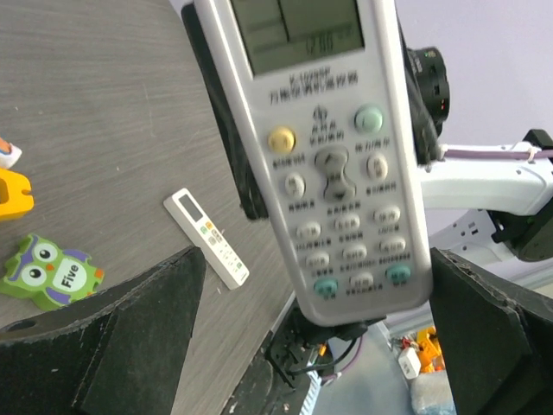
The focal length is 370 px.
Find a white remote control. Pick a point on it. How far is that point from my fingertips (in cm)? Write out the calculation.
Where the fingertips would meet: at (319, 254), depth ≈ 14.9 cm
White remote control: at (308, 58), depth ≈ 9.3 cm
Forward = object depth − fingertip depth = 9.3 − 14.9 = -5.6 cm
Right of the fingertips ≈ -0.2 cm
Down from the fingertips ≈ -5.6 cm
Straight-line distance = √(forward² + right² + down²) = √((-5.6)² + (-0.2)² + (-5.6)²) = 7.9 cm
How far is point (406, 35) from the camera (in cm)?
69.7
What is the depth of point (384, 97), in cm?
9.7
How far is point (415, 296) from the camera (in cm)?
12.7
